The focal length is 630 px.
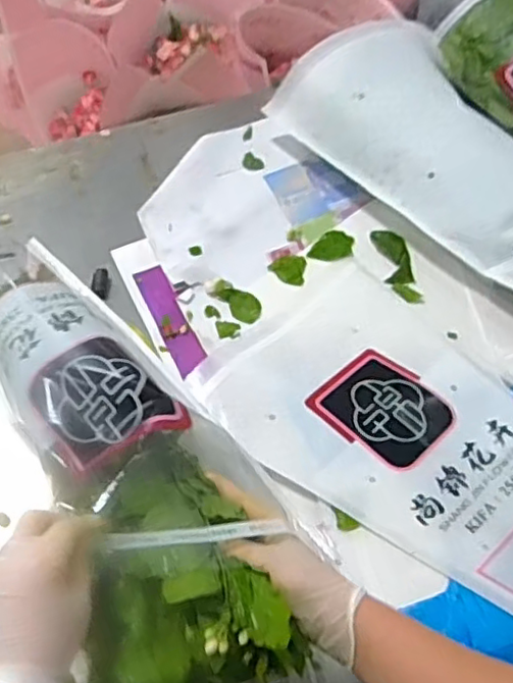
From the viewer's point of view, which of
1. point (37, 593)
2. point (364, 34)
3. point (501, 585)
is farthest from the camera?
point (364, 34)

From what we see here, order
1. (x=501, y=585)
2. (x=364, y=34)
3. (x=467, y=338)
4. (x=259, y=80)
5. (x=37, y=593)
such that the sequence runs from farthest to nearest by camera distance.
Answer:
1. (x=259, y=80)
2. (x=364, y=34)
3. (x=467, y=338)
4. (x=501, y=585)
5. (x=37, y=593)

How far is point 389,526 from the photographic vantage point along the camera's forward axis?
650 mm

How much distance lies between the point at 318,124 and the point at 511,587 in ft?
1.95

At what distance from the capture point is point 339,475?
67.7cm

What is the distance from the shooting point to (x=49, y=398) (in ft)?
1.72

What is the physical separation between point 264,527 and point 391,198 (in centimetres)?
51.6

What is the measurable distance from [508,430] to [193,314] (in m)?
0.38

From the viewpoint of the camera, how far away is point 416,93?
0.88 metres

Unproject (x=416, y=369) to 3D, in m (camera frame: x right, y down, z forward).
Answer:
(0.174, 0.042, 0.769)

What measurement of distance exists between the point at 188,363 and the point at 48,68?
0.69 metres

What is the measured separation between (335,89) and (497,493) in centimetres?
52.0

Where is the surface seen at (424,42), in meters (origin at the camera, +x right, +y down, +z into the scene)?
(0.185, -0.333, 0.923)

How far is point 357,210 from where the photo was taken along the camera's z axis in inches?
35.75

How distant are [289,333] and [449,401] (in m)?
0.20

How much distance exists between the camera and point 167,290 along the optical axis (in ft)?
2.69

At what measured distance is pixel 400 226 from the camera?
89.2 centimetres

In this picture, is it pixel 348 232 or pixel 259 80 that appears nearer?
pixel 348 232

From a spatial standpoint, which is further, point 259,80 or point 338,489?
point 259,80

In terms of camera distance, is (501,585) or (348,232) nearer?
(501,585)

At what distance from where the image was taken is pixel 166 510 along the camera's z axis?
474mm

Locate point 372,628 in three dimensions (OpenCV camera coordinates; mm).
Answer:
(84, 204, 433)

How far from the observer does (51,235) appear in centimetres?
84.3
